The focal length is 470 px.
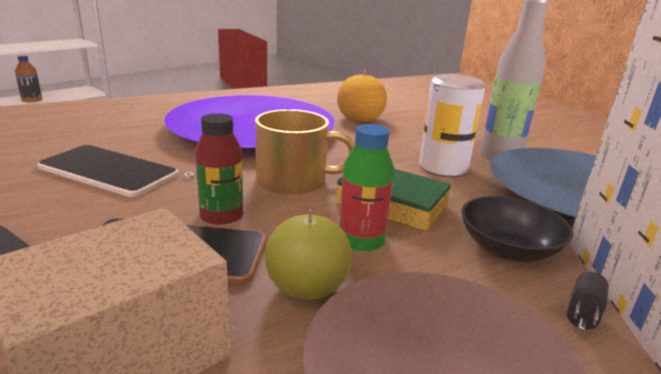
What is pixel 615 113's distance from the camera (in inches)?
16.38

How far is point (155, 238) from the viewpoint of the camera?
0.30 metres

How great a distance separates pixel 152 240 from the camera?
0.30 m

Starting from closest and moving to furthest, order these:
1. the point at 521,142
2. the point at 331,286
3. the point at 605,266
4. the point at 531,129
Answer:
the point at 331,286 < the point at 605,266 < the point at 521,142 < the point at 531,129

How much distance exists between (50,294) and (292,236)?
0.524ft

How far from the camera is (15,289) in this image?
253 mm

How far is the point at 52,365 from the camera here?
235 mm

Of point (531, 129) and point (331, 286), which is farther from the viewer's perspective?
point (531, 129)

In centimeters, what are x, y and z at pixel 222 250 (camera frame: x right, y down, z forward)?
(-9.6, 5.7, 42.2)

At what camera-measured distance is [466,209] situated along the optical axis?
0.48 metres

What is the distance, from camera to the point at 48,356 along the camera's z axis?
23.2 centimetres

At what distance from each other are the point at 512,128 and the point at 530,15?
0.483 feet

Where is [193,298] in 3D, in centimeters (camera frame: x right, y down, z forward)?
(-8.2, 6.7, 28.2)

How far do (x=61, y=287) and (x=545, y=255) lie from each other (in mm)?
374

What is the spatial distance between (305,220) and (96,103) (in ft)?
2.01

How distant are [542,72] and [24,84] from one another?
1.62 metres

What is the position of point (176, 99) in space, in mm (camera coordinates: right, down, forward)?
(-282, -161, 864)

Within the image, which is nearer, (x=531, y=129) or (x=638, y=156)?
(x=638, y=156)

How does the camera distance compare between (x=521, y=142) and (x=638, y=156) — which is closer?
(x=638, y=156)

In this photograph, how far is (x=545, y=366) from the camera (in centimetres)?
31.3

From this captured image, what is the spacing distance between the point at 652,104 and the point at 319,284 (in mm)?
292

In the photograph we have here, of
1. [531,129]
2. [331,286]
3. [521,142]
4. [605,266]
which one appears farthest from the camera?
[531,129]

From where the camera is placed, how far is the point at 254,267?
0.40m
